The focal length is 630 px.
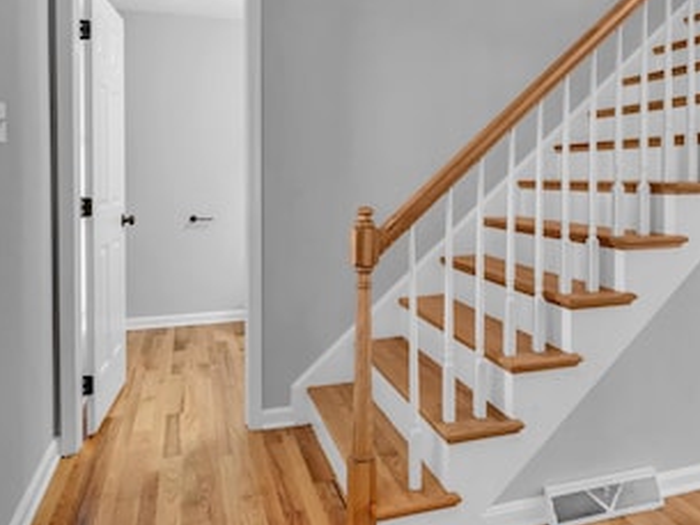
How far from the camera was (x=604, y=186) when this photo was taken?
101 inches

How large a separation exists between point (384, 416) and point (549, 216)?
123 cm

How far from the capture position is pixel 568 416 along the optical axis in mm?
2241

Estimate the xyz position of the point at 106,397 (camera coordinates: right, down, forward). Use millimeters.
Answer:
(-1161, 628, 3260)

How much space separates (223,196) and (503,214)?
2.62 metres

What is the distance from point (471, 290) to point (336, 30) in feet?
4.53

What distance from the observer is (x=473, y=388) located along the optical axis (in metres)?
2.22

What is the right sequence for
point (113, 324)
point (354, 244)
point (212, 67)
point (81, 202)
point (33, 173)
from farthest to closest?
point (212, 67) > point (113, 324) > point (81, 202) > point (33, 173) > point (354, 244)

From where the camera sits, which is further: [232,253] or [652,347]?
[232,253]

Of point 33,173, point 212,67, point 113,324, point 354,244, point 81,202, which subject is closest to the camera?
point 354,244

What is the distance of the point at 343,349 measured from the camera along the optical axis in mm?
3133

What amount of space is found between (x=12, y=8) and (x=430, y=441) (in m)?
2.03

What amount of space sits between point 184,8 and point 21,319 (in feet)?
9.94

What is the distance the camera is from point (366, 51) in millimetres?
2959

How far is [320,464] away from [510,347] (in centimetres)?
103

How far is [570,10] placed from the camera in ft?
10.5

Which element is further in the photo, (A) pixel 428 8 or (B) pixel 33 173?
(A) pixel 428 8

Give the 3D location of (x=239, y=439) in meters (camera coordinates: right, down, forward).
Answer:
(-0.48, 0.77, 3.00)

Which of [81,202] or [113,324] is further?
[113,324]

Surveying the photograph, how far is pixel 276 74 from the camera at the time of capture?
9.43 feet

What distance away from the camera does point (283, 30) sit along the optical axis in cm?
285

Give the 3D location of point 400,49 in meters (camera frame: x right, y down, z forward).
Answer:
(0.26, -1.07, 3.00)

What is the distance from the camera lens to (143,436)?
9.97 feet
